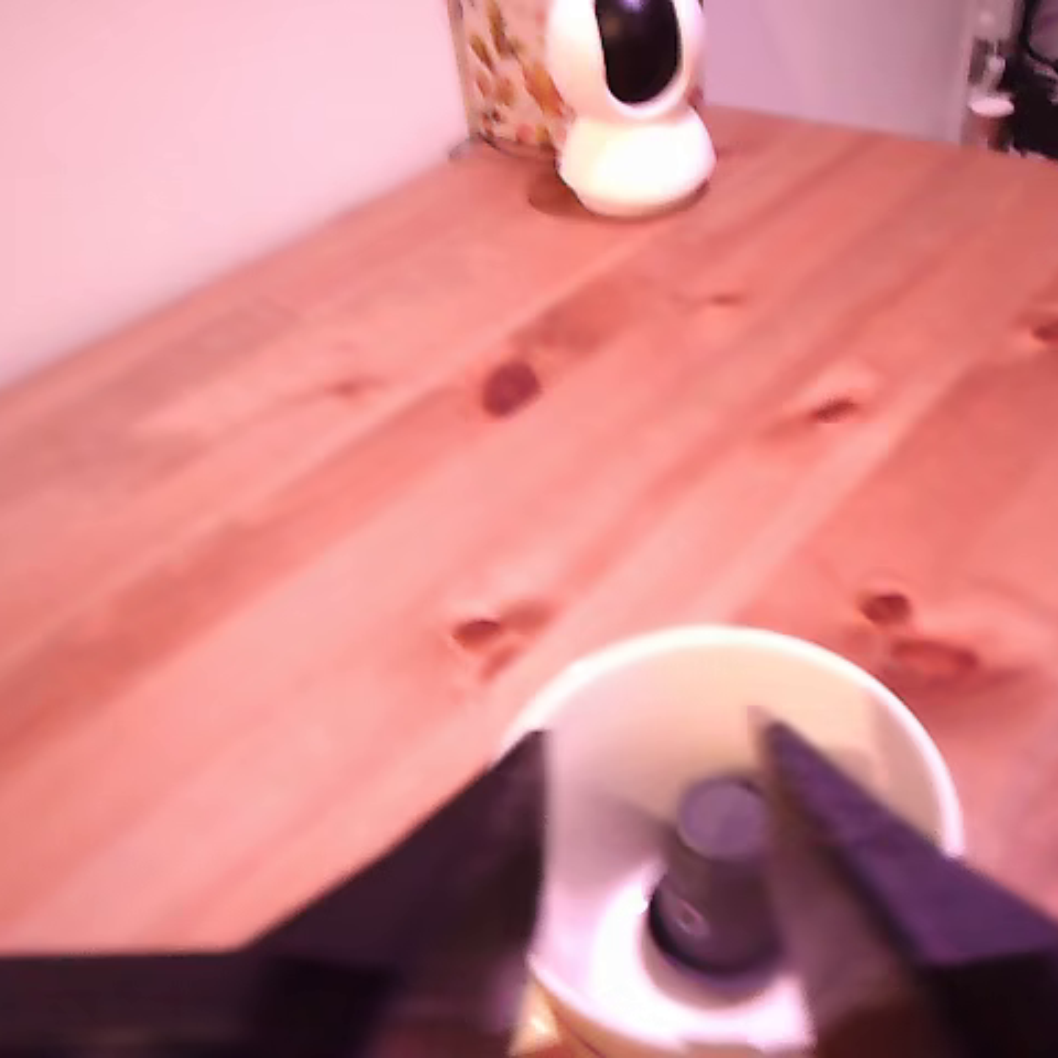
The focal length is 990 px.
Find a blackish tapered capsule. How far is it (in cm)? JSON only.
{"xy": [719, 871], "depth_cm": 20.0}
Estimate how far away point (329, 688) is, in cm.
31.2
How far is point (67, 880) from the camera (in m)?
0.272
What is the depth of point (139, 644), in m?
0.336
